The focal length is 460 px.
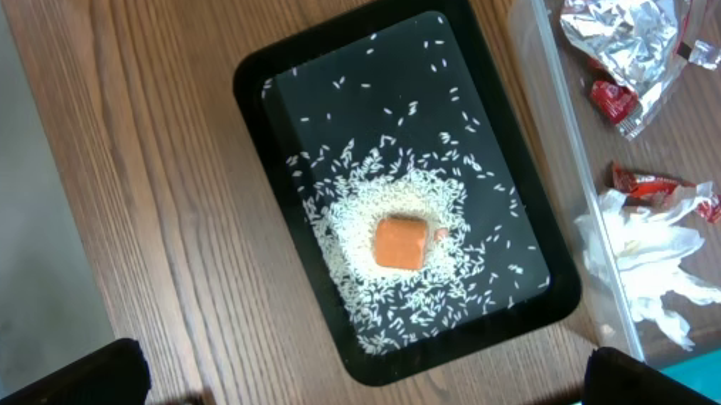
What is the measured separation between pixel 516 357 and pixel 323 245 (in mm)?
184

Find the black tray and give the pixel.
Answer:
[336,101]

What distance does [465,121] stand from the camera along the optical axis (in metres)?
0.372

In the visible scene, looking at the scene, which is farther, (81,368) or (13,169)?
(13,169)

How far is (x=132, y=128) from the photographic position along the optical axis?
0.400 m

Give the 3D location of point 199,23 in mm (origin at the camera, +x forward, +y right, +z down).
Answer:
(391, -136, -152)

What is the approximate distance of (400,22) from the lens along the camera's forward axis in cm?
37.3

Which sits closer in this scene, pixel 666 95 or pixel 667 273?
pixel 667 273

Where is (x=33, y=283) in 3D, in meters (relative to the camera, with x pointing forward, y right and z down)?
(1.291, -0.913, 0.226)

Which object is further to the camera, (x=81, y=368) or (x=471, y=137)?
(x=471, y=137)

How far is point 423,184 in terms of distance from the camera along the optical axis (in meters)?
0.376

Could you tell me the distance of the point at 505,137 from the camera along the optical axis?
0.366 meters

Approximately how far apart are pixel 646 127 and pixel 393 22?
0.218 meters

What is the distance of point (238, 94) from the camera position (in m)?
0.374

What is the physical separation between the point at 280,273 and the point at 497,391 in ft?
0.673

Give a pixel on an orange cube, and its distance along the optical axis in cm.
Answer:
[400,242], 35.5 cm

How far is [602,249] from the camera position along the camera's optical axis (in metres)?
0.284

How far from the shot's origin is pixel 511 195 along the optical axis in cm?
37.0

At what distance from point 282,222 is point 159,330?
0.145m
